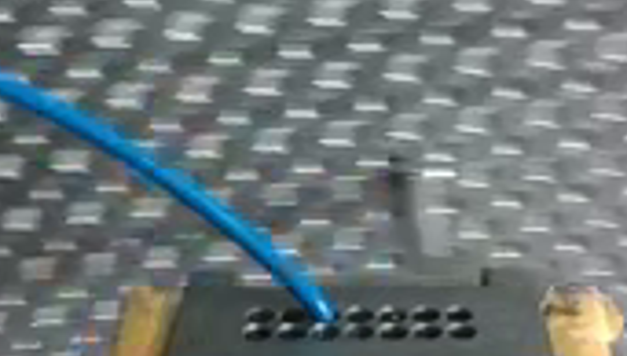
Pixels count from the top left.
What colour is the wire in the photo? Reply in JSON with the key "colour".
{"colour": "blue"}
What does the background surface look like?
It is a grey surface with a repeating pattern of small, light, shiny patches.
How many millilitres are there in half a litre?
500 millilitres
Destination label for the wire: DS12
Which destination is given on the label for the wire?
The label gives the destination as DS12.
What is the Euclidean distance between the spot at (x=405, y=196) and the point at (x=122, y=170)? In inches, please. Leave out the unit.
3.4
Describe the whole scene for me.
A cable curves in from the left, and its end meets a dark block that has two rows of small holes. Tan pieces sit on either side of the block, near the bottom of the view. Behind them is a grey patterned surface, and the image is rather blurry.
